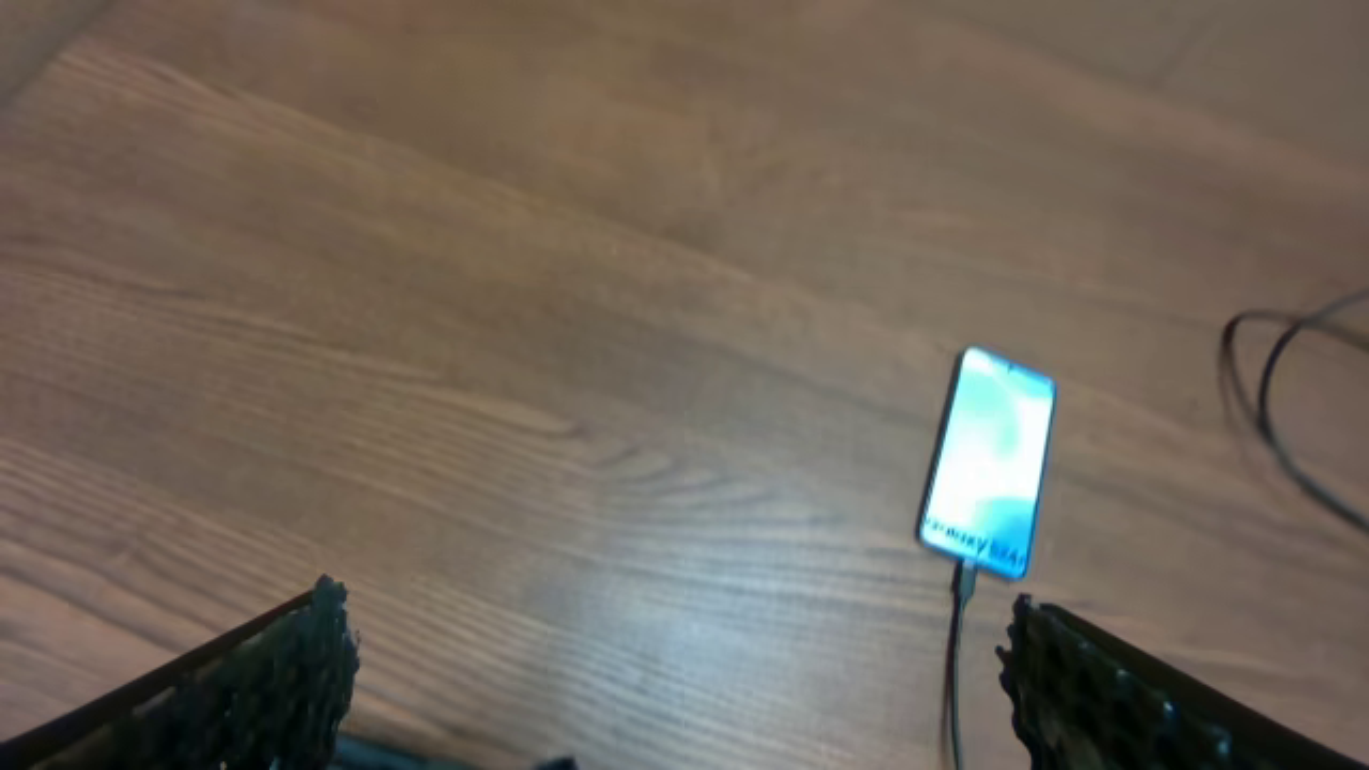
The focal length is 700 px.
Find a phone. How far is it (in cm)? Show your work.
Pixel: (980, 501)
Edges: (936, 453), (1043, 471)
Size in the image = sqrt((1043 - 936)**2 + (471 - 453)**2) = 109 px
True size ~ 7.9 cm
Distance = focal length * true size / size in the image = 700 * 7.9 / 109 = 50.7 cm
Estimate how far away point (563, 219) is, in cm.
52.0
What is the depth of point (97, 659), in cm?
36.5
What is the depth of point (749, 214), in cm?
54.9
